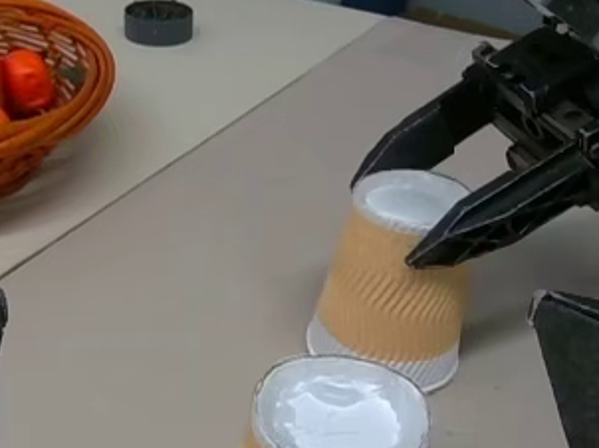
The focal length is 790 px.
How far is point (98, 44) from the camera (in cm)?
51.3
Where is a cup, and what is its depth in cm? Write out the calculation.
Location: (387, 314)
Opposite edges: (337, 251), (465, 293)
Span in the image = sqrt((465 - 337)**2 + (293 - 251)**2) = 135 px
Actual span ~ 5.6 cm
Depth = focal length * actual span / span in the image = 790 * 5.6 / 135 = 32.8 cm
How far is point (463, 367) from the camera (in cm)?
35.6
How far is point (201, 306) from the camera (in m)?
0.392
